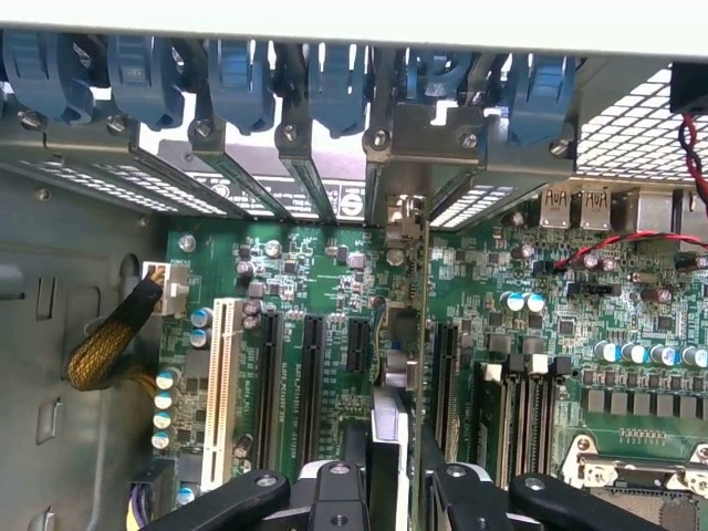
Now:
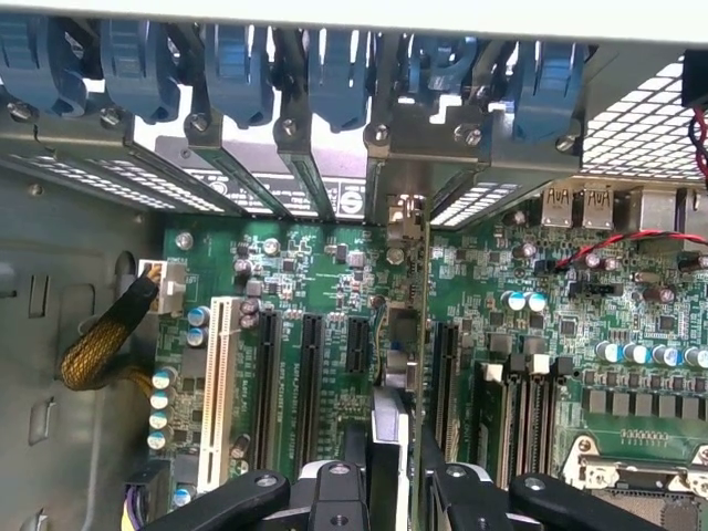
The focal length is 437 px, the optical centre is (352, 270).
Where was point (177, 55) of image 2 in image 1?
[181, 64]
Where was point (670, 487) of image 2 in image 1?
[669, 485]
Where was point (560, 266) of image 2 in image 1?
[558, 266]
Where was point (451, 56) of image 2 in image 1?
[447, 64]
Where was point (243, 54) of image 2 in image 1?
[246, 63]
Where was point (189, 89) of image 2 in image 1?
[193, 96]
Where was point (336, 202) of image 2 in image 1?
[337, 205]
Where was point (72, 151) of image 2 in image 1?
[79, 156]
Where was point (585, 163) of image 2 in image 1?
[582, 165]
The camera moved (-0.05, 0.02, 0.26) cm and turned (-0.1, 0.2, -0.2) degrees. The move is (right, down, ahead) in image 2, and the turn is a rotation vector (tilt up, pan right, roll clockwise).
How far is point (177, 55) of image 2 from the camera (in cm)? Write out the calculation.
Match in image 1: (181, 64)
Lens distortion: small
Corrected for the turn = (181, 64) rotated by (0.1, -0.2, 0.2) degrees = (180, 62)
Disparity in y = 62 − 55 = 7 px, too small to triangulate
Depth ≈ 9.0 cm
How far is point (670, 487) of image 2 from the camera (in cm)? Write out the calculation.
Match in image 1: (669, 485)
Lens distortion: small
Corrected for the turn = (669, 485) rotated by (0.1, -0.2, 0.2) degrees = (666, 485)
Disparity in x = 666 − 670 = -4 px, too small to triangulate
Depth ≈ 19.7 cm
